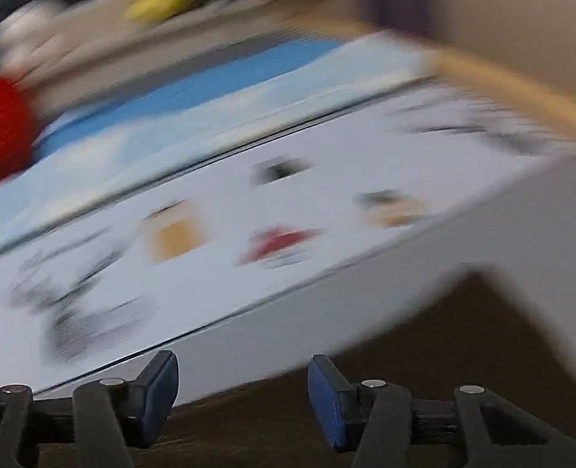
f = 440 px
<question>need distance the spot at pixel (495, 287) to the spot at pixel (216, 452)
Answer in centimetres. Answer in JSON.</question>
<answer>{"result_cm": 28.2}</answer>
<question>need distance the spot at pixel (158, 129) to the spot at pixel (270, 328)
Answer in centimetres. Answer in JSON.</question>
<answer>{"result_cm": 59.2}</answer>
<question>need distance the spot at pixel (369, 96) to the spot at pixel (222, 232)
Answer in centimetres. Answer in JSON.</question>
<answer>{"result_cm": 41.3}</answer>
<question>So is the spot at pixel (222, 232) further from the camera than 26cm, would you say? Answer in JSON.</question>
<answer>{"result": true}</answer>
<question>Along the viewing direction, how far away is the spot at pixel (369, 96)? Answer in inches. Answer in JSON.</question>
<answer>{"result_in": 30.2}</answer>
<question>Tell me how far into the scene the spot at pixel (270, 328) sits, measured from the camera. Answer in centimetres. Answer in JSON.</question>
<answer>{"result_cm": 39.2}</answer>
